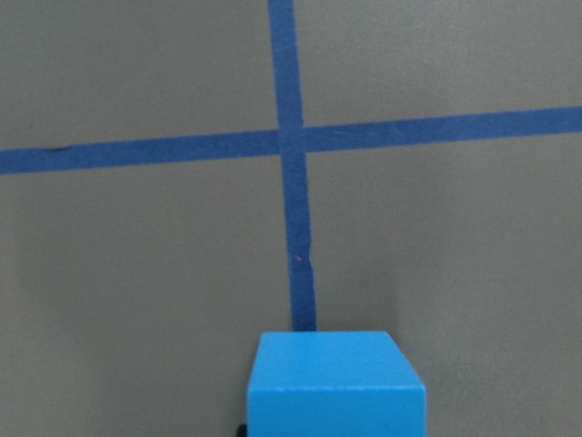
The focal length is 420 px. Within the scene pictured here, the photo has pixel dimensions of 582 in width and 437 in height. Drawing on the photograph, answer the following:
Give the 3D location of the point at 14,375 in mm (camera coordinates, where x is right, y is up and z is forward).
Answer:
(-119, -68, 179)

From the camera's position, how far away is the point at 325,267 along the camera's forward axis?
6.76 inches

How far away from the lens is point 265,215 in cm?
17.1

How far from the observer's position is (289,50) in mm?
168

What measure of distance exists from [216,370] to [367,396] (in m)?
0.082

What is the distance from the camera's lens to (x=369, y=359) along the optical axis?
0.436 ft

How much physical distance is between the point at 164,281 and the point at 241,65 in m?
0.094

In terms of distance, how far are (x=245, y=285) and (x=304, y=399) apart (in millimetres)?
67

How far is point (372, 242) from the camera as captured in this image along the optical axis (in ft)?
0.559

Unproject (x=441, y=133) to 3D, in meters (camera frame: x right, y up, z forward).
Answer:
(0.060, 0.033, 0.167)

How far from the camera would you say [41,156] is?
0.174 m

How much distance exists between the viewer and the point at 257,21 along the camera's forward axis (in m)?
0.168

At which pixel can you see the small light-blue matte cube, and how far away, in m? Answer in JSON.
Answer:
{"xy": [336, 383], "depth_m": 0.117}

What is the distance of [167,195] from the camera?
0.566ft

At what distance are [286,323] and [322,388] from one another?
0.196ft

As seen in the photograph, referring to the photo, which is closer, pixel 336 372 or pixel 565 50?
pixel 336 372

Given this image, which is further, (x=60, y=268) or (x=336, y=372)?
(x=60, y=268)
